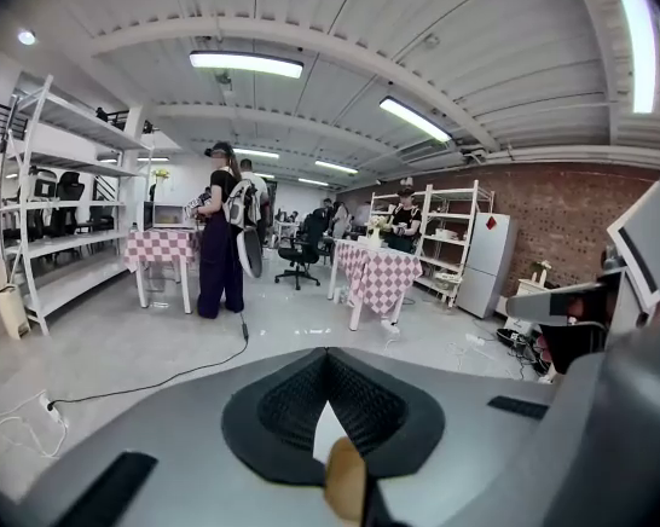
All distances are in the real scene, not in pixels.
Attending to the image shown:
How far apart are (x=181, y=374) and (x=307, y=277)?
2067mm

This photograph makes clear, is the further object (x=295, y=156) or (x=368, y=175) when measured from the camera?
(x=368, y=175)

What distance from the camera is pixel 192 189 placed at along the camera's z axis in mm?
4381

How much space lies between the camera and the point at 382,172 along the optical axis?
16.240 feet

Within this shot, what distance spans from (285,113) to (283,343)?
3606 millimetres

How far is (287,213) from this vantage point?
221.41 inches

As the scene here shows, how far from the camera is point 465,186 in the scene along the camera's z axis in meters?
2.840

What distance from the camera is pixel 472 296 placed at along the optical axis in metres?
2.271

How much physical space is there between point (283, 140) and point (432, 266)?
4.408 meters

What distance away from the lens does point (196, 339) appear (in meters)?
1.130

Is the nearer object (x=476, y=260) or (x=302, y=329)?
(x=302, y=329)

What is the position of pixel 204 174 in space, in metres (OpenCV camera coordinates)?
(-3.671, -2.638, 4.383)

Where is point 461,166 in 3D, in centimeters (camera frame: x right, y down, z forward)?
(251.7, -184.6, 282.2)

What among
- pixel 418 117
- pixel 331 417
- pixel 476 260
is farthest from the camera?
pixel 476 260

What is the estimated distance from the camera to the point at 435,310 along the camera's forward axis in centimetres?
234.7

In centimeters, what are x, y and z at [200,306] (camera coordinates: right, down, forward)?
(-114.2, 38.3, 137.2)

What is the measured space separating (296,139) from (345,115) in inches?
61.89

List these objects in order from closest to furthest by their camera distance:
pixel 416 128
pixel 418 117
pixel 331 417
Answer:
1. pixel 331 417
2. pixel 418 117
3. pixel 416 128

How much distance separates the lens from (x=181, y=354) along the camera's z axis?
37.11 inches

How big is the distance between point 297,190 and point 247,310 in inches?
189.37

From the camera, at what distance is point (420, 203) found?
371.2cm

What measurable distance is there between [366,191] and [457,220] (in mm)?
3378

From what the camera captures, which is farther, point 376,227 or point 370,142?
point 370,142
